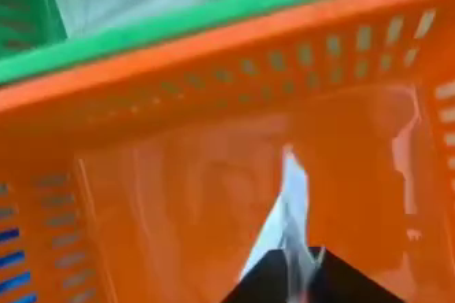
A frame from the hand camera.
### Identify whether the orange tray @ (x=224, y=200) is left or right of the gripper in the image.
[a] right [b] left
[b]

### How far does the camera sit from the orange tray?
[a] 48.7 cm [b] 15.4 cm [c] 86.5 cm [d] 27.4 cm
[b]

